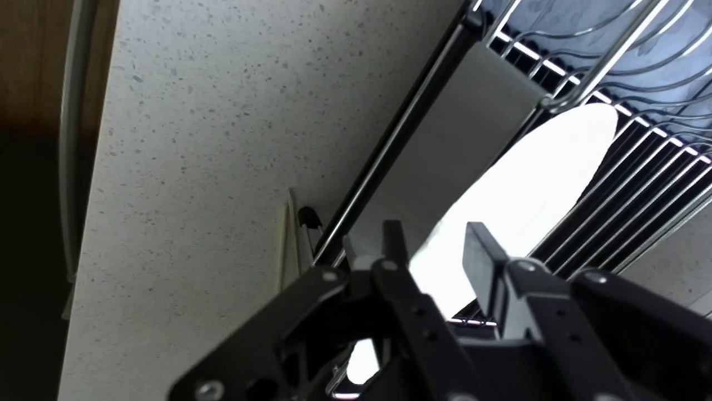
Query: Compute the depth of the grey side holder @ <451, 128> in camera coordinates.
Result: 21.4 cm
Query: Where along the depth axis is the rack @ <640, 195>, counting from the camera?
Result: 34.1 cm
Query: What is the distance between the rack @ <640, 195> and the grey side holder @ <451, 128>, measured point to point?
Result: 22.8 cm
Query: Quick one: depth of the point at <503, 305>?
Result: 12.8 cm
